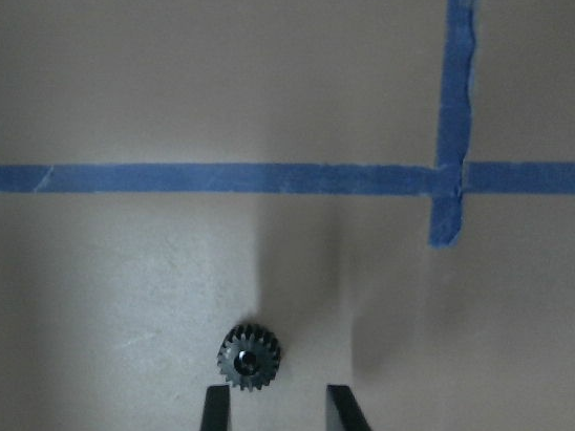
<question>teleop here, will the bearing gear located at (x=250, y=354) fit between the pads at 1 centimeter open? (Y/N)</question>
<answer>N</answer>
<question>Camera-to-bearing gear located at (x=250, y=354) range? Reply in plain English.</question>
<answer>The bearing gear located at (x=250, y=354) appears at a camera distance of 17.0 centimeters.</answer>
